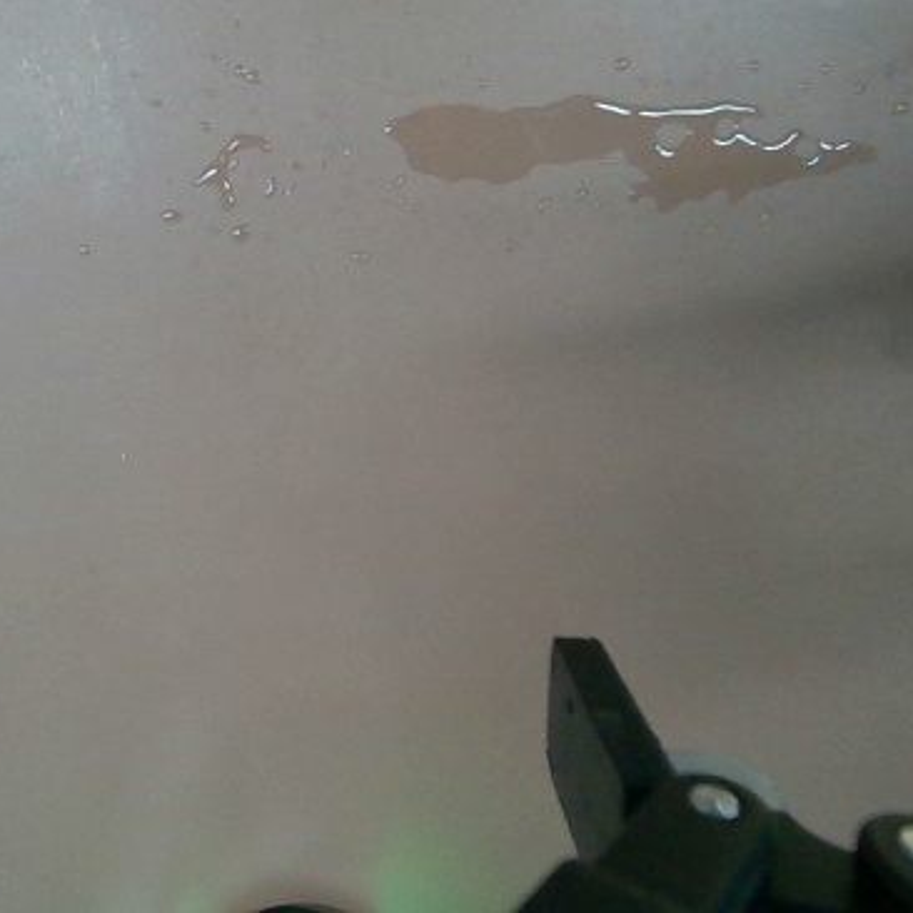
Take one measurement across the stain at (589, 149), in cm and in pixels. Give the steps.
Real size ~ 27.7 cm
Endpoints: (394, 139), (850, 164)
Size in pixels = sqrt((850 - 394)**2 + (164 - 139)**2) = 457 px
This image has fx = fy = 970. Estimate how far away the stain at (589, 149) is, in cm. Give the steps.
Depth = focal length * real size / size in pixels = 970 * 27.7 / 457 = 58.8 cm
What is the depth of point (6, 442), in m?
0.618
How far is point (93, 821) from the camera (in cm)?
67.8
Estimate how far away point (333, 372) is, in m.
0.609
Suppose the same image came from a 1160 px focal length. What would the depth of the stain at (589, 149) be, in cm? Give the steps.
Depth = focal length * real size / size in pixels = 1160 * 27.7 / 457 = 70.3 cm
